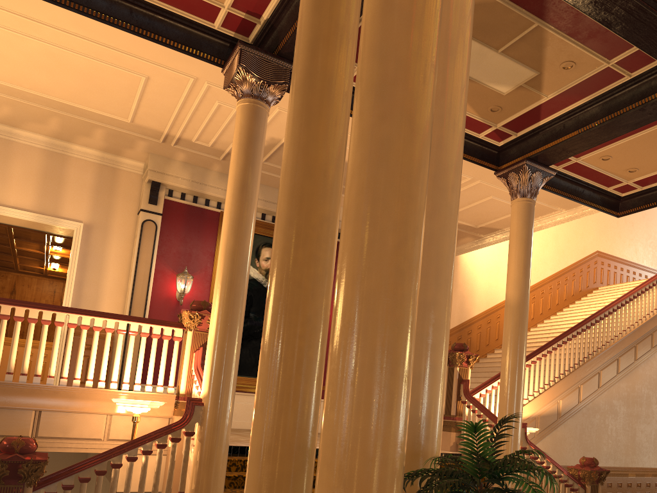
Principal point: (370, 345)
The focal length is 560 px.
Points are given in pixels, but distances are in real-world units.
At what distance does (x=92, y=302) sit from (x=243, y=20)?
5.87 m

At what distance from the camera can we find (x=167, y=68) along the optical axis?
7.28m

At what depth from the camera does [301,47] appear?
307cm

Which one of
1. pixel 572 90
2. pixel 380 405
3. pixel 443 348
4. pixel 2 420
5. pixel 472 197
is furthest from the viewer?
pixel 472 197

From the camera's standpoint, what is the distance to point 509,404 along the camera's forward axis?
7.98m

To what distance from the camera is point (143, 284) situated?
10018mm

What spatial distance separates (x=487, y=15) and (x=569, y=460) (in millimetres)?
7780

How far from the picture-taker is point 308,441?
286 cm

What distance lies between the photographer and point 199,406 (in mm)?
5801

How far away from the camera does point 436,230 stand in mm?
3353

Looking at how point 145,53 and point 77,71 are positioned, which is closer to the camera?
point 145,53

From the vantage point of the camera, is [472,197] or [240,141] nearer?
[240,141]

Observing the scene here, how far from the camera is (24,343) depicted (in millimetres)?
13869

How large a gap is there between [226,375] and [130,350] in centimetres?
159

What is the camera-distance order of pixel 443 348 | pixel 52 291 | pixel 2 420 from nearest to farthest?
1. pixel 443 348
2. pixel 2 420
3. pixel 52 291

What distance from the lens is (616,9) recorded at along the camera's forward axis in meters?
5.11

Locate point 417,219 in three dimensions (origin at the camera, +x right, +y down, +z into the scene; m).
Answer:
(0.17, -0.51, 2.25)

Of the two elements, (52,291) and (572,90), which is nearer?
(572,90)

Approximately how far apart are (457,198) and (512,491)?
1827mm

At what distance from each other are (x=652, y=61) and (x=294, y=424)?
6074 millimetres

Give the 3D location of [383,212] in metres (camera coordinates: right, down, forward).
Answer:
(0.04, -0.52, 2.19)

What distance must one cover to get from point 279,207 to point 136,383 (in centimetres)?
449

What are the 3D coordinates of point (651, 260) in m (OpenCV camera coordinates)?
(9.24, -2.84, 18.54)
